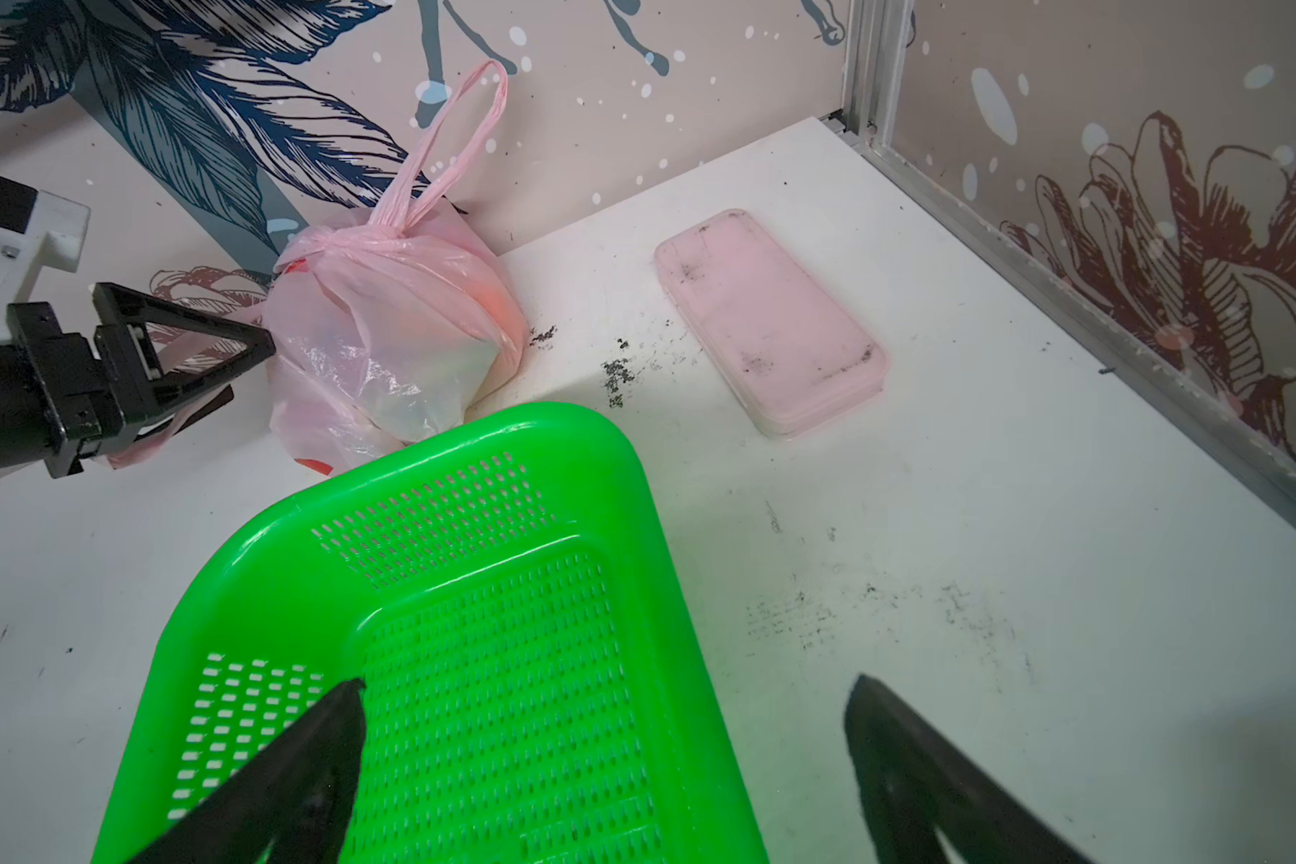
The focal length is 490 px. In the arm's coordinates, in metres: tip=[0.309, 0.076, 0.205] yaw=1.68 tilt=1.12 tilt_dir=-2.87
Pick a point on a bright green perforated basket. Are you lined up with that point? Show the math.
Bright green perforated basket: pixel (594, 464)
Going straight down, the gripper lands at: (688, 745)
Gap right in the picture ≈ -0.039 m
Gap up in the picture ≈ 0.120 m
Picture right, in the arm's axes = (cos(yaw), sin(yaw)) = (cos(1.68), sin(1.68)) = (-0.109, 0.994)
Picture up, in the arm's axes = (-sin(yaw), cos(yaw)) = (-0.994, -0.109)
Move = gap right × picture right + gap up × picture up = -0.039 × (-0.109, 0.994) + 0.120 × (-0.994, -0.109) = (-0.115, -0.052) m
Target = tip + move = (0.309, 0.076) + (-0.115, -0.052) = (0.194, 0.024) m
Length of the move = √((-0.115)² + (-0.052)²) = 0.126 m
Lined up (within 0.02 m)? 0.126 ≥ 0.02, so no
